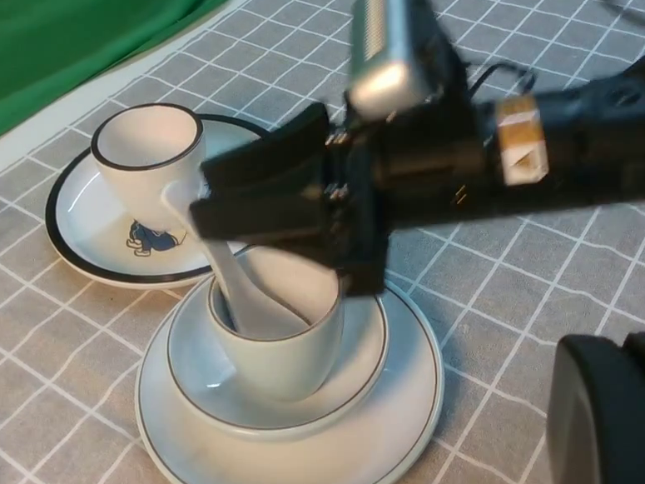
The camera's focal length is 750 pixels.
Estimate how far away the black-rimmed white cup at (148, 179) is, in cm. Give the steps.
Real size ≈ 9.0 cm
Edges: (148, 104), (148, 228)
Size in pixels = 228 - 104 = 124 px
Distance from the camera = focal length × real size / size in pixels = 750 × 9.0 / 124 = 54.4 cm
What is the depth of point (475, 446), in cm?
42.8
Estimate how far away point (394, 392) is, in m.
0.445
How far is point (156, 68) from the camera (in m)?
0.742
